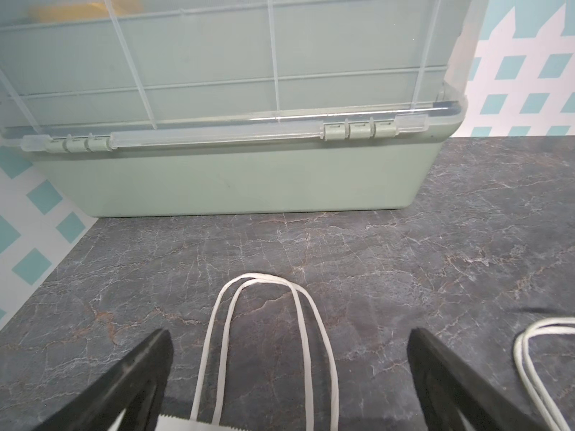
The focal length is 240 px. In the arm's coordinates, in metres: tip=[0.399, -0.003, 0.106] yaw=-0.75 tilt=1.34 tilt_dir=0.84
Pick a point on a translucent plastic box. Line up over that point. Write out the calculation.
Translucent plastic box: at (177, 106)
Spot straight below the gripper: (295, 410)
Gap right in the picture ~ -0.088 m
Gap up in the picture ~ 0.167 m
Picture right, in the arm's axes = (cos(yaw), sin(yaw)) = (cos(-0.75), sin(-0.75)) = (0.732, -0.682)
Picture up, in the arm's axes = (-sin(yaw), cos(yaw)) = (0.682, 0.732)
Move = gap right * picture right + gap up * picture up = -0.088 * (0.732, -0.682) + 0.167 * (0.682, 0.732) = (0.049, 0.182) m
Goal = tip + move = (0.399, -0.003) + (0.049, 0.182) = (0.448, 0.179) m
Length of the move = sqrt(0.049**2 + 0.182**2) = 0.188 m
Lined up to begin with (within 0.02 m)? 0.188 >= 0.02, so no
